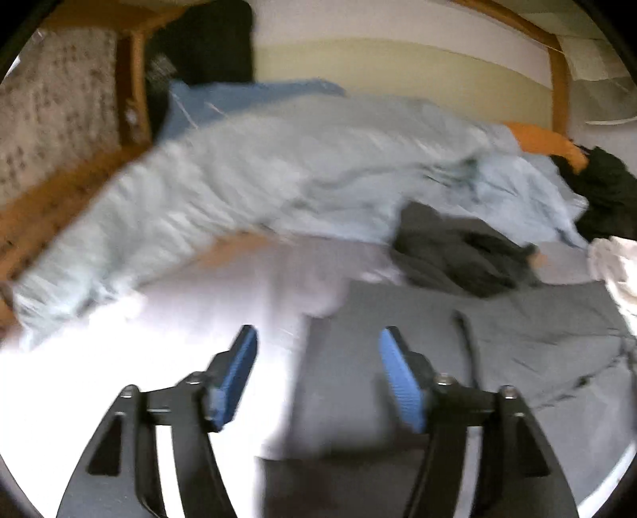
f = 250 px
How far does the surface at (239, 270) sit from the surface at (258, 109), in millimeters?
Approximately 443 millimeters.

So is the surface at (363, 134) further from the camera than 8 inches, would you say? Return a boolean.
True

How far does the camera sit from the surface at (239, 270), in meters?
Approximately 0.387 meters.

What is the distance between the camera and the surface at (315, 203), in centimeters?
Approximately 49.8 centimeters.

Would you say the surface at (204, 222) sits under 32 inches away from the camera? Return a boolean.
True

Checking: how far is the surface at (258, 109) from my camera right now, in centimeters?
Approximately 53.3 centimeters.

